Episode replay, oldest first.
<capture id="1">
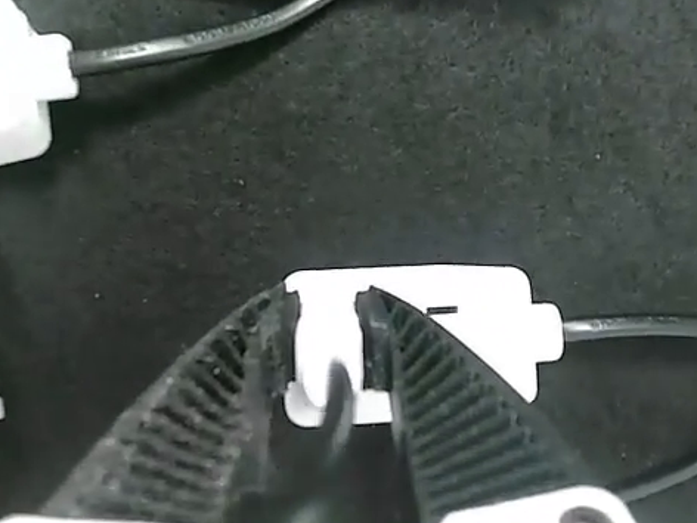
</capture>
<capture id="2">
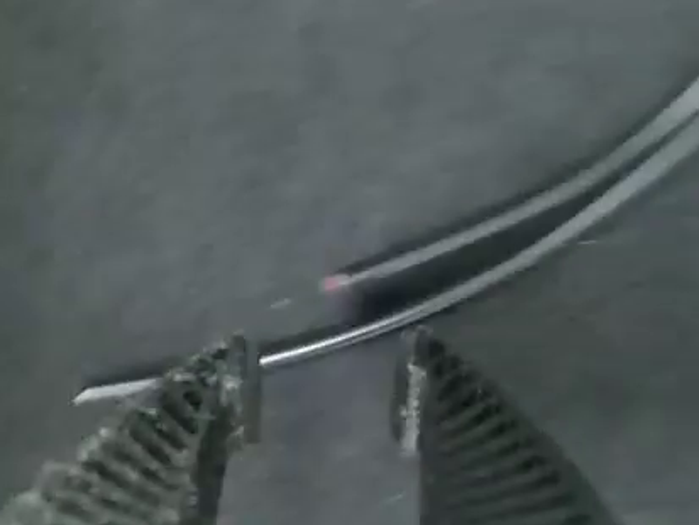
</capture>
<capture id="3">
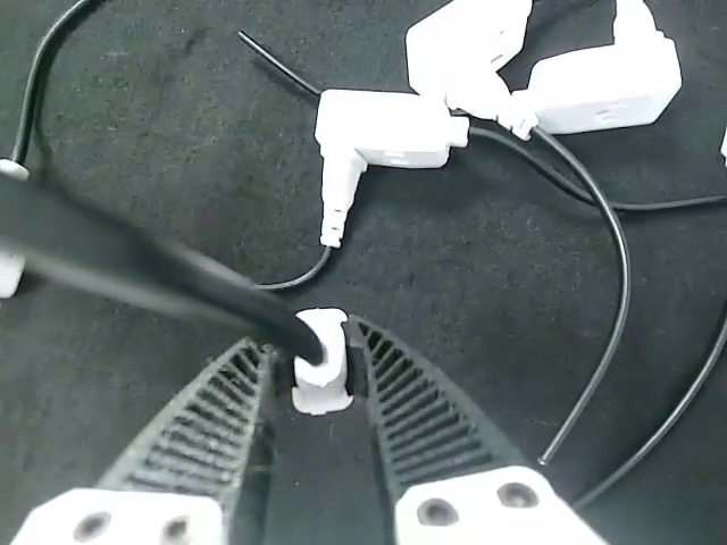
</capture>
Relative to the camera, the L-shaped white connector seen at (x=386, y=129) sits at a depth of 19.2 cm.
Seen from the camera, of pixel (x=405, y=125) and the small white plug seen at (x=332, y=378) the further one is pixel (x=405, y=125).
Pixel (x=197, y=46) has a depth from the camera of 24.3 cm.
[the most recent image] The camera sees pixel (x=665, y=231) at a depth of 19.4 cm.
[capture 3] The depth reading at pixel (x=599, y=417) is 18.1 cm.
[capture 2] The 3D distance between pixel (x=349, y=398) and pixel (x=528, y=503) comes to 6.2 cm.
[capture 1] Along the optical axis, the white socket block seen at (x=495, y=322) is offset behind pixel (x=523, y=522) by 5.5 cm.
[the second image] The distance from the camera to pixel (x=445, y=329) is 14.7 cm.
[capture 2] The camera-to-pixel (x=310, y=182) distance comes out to 13.7 cm.
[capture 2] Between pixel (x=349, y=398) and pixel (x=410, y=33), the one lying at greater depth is pixel (x=349, y=398).
